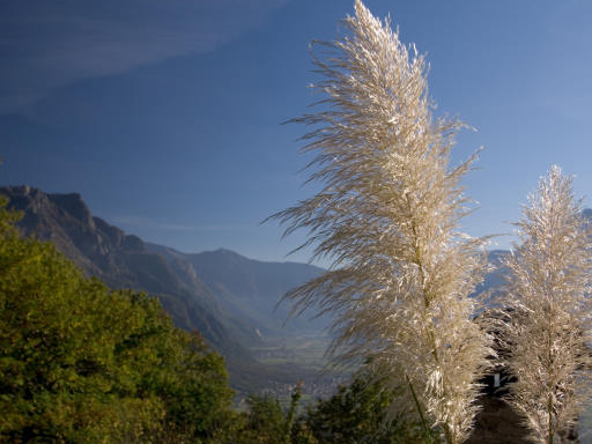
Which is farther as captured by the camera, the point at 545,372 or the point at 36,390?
the point at 36,390

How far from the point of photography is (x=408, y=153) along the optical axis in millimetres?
2609

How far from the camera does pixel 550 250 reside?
10.7 feet

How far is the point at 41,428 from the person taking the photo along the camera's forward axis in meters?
7.94

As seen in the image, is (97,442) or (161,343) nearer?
(97,442)

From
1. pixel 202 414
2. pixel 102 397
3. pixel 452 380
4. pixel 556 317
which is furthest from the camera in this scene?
pixel 202 414

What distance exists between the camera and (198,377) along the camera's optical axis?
18612mm

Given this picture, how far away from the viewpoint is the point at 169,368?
734 inches

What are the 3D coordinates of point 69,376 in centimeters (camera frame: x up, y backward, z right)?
(-335, -867, -491)

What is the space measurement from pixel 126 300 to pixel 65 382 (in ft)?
23.8

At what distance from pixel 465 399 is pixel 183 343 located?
74.3ft

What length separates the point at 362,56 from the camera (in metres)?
2.78

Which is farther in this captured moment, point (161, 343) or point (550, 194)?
point (161, 343)

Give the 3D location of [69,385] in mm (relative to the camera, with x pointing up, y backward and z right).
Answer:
(-3760, -9176, -5197)

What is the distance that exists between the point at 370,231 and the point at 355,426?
27.5 ft

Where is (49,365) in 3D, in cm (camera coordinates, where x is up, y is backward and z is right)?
(-318, -881, -546)

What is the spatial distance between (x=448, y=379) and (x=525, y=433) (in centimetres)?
480

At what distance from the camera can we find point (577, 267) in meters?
3.25

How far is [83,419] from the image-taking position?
311 inches

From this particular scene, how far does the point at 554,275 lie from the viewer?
10.5 ft

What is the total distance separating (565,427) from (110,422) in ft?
27.8

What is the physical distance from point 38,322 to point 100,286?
8137mm

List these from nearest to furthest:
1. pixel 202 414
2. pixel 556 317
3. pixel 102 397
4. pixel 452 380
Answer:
1. pixel 452 380
2. pixel 556 317
3. pixel 102 397
4. pixel 202 414
